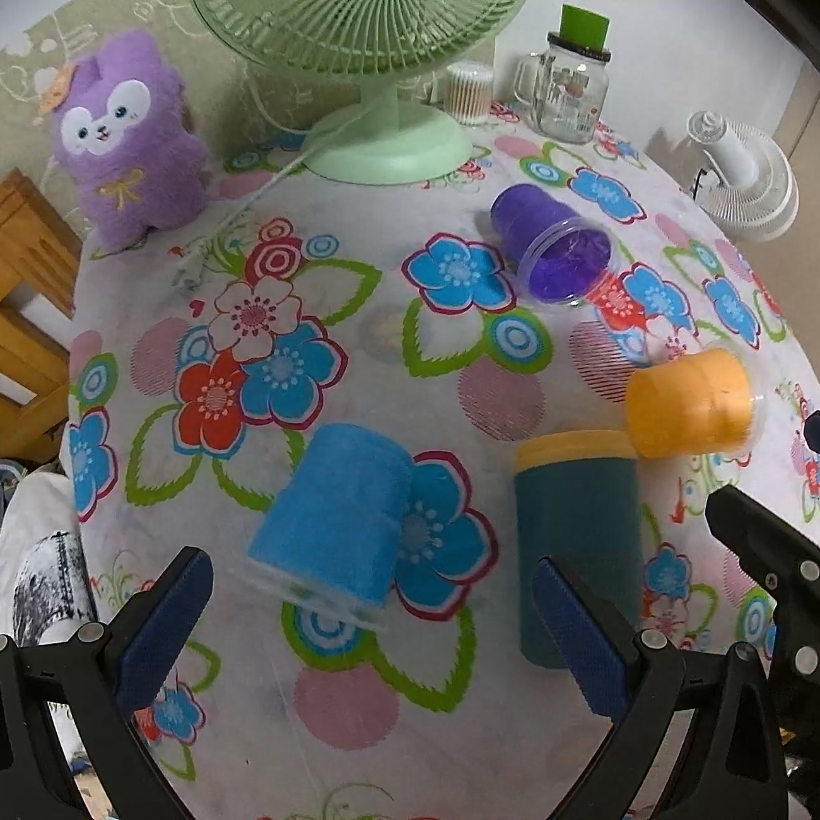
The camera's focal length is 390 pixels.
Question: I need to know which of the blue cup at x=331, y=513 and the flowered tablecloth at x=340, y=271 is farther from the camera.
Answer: flowered tablecloth

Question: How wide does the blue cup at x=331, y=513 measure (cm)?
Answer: 5.6

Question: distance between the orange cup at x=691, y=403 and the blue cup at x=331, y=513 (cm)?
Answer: 19.8

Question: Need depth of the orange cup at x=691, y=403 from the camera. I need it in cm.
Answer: 15.8

